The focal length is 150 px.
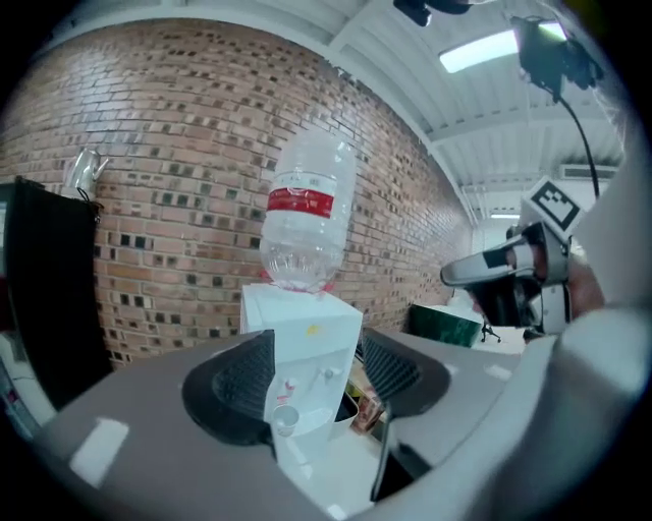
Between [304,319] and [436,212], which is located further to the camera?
[436,212]

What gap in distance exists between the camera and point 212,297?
54.4 centimetres

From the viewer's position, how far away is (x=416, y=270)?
1.399 meters

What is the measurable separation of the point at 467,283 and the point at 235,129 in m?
0.892

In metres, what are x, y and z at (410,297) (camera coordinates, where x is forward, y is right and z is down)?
(1.390, 0.833, 0.380)

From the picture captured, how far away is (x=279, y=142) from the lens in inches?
24.14

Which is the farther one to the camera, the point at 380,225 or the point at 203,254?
the point at 380,225

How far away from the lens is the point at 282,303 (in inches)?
13.67

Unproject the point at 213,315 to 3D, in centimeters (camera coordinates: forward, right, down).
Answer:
(54.9, -47.6, 24.2)

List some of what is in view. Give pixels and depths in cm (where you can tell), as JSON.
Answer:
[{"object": "cup", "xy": [283, 417]}, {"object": "dispenser", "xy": [306, 336], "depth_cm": 31.5}]

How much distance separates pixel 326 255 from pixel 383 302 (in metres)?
0.958

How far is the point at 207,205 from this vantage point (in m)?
0.500

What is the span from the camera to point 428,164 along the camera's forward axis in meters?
1.452

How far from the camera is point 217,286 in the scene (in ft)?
1.813

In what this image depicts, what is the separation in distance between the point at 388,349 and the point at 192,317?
75.6 cm

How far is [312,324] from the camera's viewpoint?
32.1cm

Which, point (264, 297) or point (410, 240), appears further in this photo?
point (410, 240)

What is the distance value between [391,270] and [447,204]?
5.704ft
